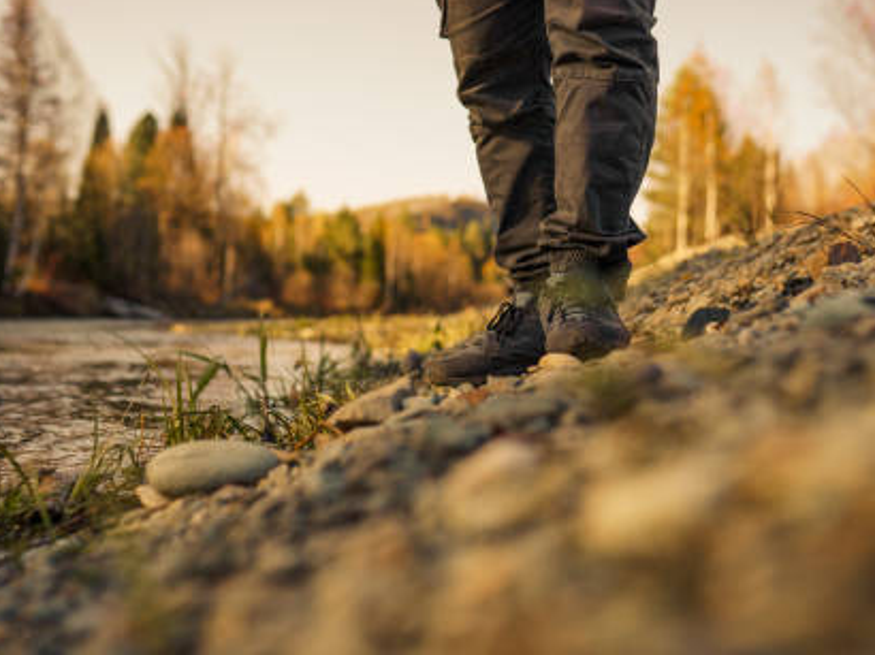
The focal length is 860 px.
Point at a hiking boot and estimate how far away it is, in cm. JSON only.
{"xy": [491, 346], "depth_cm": 129.2}
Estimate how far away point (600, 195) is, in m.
1.241
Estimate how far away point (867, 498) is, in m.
0.830
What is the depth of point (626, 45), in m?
1.242
